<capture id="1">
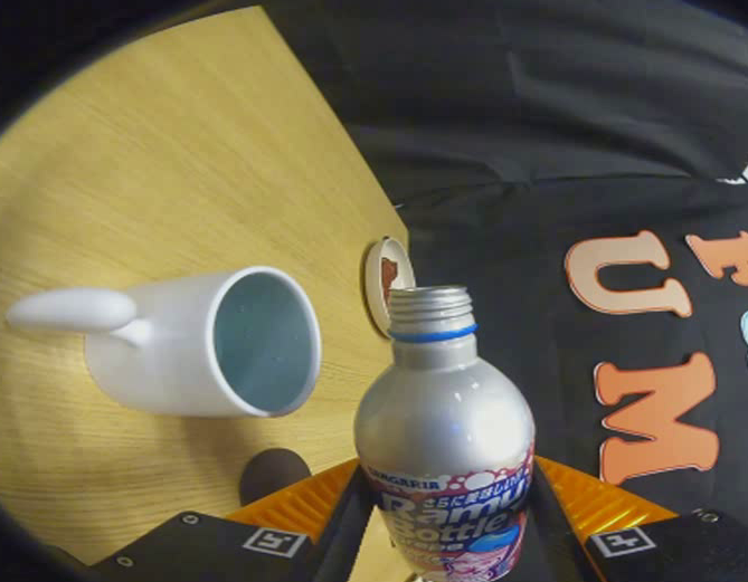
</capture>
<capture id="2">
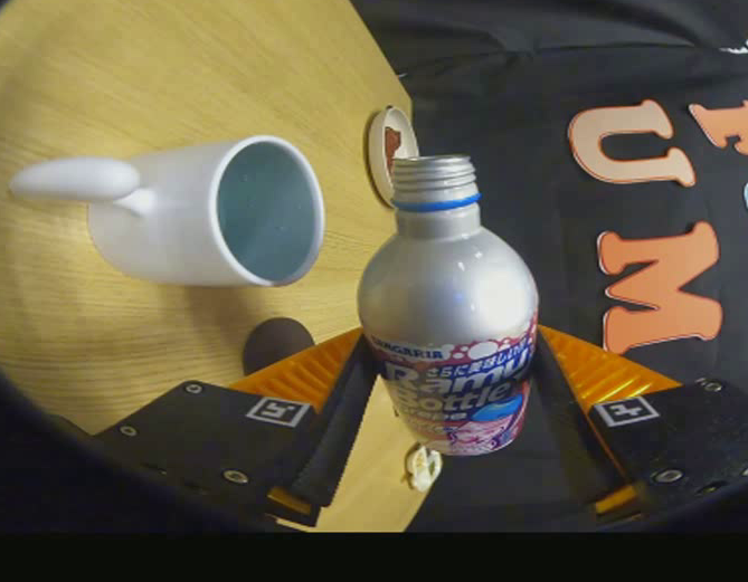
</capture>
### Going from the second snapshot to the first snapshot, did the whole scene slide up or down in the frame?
down

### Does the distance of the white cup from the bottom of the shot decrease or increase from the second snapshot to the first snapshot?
decrease

